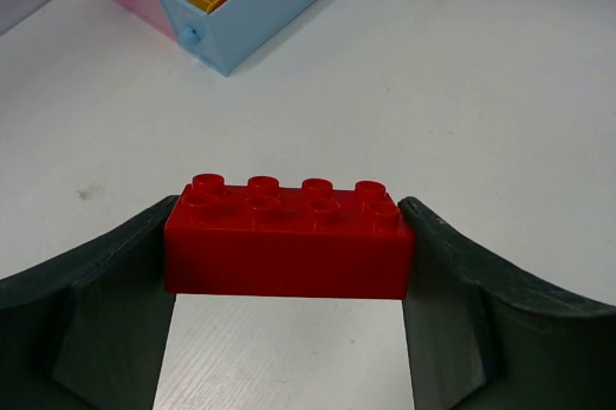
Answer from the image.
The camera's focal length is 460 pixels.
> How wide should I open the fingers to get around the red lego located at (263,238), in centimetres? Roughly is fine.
About 3 cm.
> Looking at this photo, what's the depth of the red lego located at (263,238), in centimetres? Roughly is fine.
About 11 cm.
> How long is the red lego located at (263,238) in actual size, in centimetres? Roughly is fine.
About 6 cm.
